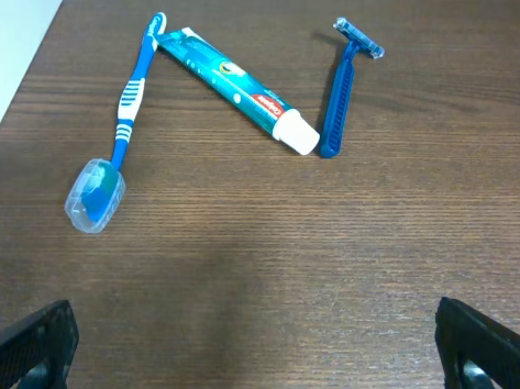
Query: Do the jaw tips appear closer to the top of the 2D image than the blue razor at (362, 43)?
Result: No
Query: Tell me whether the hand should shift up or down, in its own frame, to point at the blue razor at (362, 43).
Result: Up
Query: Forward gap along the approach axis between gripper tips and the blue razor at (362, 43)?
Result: 218 millimetres
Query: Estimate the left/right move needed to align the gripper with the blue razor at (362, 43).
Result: Right: 85 millimetres
